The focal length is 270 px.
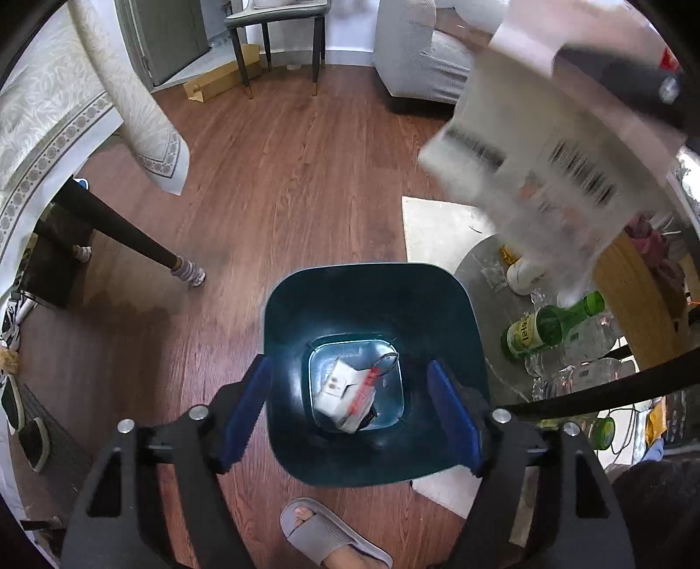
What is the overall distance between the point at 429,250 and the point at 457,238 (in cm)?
9.8

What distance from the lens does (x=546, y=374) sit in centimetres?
35.0

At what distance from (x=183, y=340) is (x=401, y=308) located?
1.544 ft

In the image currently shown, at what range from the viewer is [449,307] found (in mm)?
314

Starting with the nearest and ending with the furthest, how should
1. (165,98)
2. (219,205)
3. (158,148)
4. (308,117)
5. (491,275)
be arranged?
(158,148)
(491,275)
(219,205)
(308,117)
(165,98)

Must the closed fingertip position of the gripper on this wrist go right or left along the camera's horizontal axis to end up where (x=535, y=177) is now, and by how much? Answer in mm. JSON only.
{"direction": "right", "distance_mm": 59}

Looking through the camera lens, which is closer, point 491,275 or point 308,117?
point 491,275

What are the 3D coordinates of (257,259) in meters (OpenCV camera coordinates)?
(-0.211, -0.071, 0.602)

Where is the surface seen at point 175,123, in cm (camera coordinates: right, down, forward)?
(-79.7, -76.8, 87.1)

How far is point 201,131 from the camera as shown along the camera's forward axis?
0.824 m

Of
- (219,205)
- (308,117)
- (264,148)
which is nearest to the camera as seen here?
(219,205)

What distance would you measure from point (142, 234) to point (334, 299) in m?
0.368

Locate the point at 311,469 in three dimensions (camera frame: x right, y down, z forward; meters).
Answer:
(-0.038, 0.188, 0.235)

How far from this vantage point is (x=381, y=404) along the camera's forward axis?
478mm

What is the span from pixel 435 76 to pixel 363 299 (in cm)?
84.4

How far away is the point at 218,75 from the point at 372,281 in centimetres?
143.6

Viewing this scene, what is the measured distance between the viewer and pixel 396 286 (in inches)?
13.31

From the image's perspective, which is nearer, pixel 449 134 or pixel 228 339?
pixel 449 134

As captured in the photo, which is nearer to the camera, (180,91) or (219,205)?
(219,205)

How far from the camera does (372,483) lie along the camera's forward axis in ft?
0.652

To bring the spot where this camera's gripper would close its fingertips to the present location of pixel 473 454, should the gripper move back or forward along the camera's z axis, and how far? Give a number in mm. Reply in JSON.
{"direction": "back", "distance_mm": 69}

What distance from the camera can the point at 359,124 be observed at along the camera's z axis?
0.837m

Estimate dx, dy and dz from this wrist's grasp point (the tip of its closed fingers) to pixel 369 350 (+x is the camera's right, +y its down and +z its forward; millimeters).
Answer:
(43, 85, 390)

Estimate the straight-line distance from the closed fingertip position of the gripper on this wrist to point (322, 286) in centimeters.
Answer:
19.2

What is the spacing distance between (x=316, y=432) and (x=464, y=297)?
13.99 inches

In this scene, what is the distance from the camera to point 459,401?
0.268 ft

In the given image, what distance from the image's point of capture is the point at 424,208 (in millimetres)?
682
